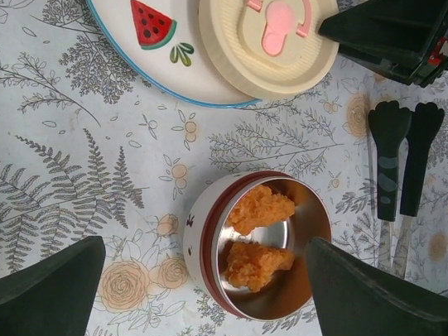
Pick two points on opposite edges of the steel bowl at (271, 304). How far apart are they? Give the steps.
Real size ≈ 10.8 cm
Edge pixels: (230, 312), (278, 172)
Size in the image = √((278 - 230)² + (312 - 172)²) = 148 px
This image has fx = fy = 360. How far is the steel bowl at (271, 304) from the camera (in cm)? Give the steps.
Depth = focal length × real size / size in the image = 360 × 10.8 / 148 = 26.3 cm
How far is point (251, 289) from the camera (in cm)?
28.5
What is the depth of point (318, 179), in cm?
35.3
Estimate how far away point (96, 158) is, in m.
0.255
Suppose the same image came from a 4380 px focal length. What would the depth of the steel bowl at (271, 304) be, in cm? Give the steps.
Depth = focal length × real size / size in the image = 4380 × 10.8 / 148 = 319.6 cm
